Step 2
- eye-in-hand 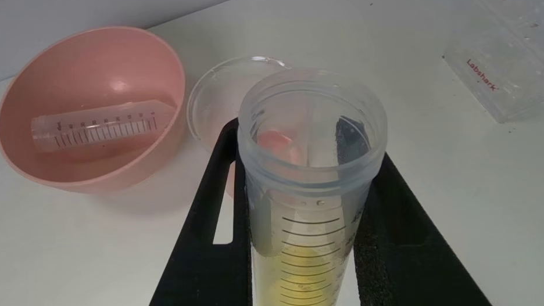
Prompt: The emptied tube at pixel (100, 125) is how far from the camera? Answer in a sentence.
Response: The z-distance from the camera to the emptied tube at pixel (100, 125) is 314 mm.

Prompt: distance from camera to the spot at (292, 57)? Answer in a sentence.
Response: The z-distance from the camera to the spot at (292, 57) is 388 mm.

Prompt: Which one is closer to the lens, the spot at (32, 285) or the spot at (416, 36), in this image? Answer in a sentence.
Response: The spot at (32, 285) and the spot at (416, 36) differ in depth, and the closer of them is the spot at (32, 285).

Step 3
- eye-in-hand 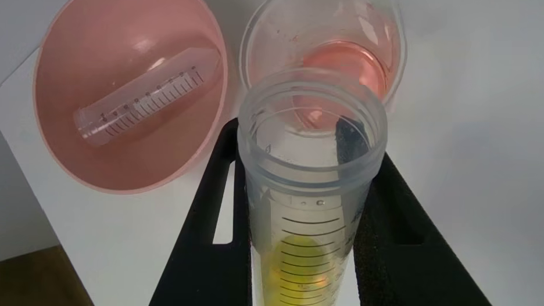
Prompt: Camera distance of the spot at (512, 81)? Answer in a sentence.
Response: The distance between the lens and the spot at (512, 81) is 255 mm.

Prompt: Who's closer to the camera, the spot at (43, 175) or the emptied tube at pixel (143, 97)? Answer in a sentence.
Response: In this photo, of the spot at (43, 175) and the emptied tube at pixel (143, 97), the one closer to the camera is the emptied tube at pixel (143, 97).

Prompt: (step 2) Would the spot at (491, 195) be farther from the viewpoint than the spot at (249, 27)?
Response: No

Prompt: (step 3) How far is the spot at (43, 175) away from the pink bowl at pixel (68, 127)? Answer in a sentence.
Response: The segment joining the spot at (43, 175) and the pink bowl at pixel (68, 127) has a length of 118 mm.

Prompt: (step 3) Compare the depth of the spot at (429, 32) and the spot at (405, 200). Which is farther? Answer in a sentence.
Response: Between the spot at (429, 32) and the spot at (405, 200), the object deeper in the scene is the spot at (429, 32).

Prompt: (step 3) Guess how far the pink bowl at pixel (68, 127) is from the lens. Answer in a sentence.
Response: The pink bowl at pixel (68, 127) appears at a camera distance of 277 mm.

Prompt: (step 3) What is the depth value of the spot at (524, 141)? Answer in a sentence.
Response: From where the picture was taken, the spot at (524, 141) is about 253 mm away.

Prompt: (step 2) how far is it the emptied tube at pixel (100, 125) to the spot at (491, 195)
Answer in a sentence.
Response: Going straight from the emptied tube at pixel (100, 125) to the spot at (491, 195) covers 332 mm.

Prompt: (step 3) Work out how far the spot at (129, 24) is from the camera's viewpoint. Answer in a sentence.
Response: The spot at (129, 24) lies at roughly 289 mm from the camera.

